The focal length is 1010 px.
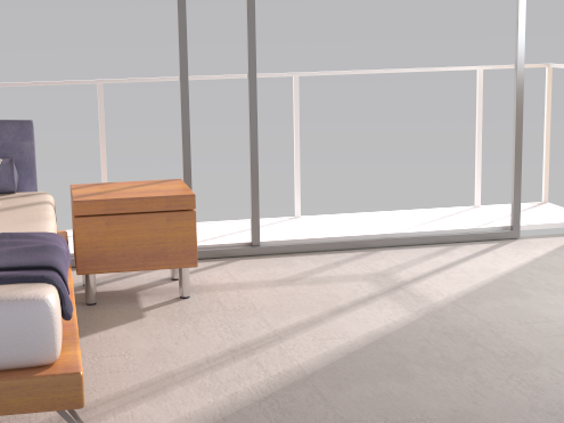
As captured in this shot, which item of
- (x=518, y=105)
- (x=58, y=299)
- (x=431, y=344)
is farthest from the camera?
(x=518, y=105)

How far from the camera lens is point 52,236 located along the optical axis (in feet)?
13.5

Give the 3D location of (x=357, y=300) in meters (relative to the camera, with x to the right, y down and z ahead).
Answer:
(0.39, 0.46, 5.25)

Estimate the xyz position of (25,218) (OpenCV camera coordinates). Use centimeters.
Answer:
(-118, 3, 458)

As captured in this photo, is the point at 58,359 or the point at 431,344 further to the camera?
the point at 431,344

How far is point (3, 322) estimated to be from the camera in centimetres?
324

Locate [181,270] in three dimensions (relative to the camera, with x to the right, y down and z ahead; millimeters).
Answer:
(-528, 312, 5293)

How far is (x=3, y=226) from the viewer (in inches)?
173

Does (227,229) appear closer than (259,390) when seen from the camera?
No

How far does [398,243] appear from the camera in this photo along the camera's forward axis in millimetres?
6475

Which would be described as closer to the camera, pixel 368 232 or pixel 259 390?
pixel 259 390

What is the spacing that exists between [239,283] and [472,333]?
4.80ft

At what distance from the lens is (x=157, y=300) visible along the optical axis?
5298mm

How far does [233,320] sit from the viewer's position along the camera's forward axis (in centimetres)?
491

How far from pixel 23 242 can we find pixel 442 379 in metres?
1.75

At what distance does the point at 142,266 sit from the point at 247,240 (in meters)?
1.31

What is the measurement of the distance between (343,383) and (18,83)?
3493 mm

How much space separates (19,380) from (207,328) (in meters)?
1.63

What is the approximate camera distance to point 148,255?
5183 mm

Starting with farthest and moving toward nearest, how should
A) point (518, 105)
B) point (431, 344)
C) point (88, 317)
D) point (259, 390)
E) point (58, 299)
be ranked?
point (518, 105) > point (88, 317) > point (431, 344) > point (259, 390) > point (58, 299)

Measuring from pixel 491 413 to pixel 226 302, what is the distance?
6.08 ft

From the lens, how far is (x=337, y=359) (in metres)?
4.33

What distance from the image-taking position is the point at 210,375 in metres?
4.15
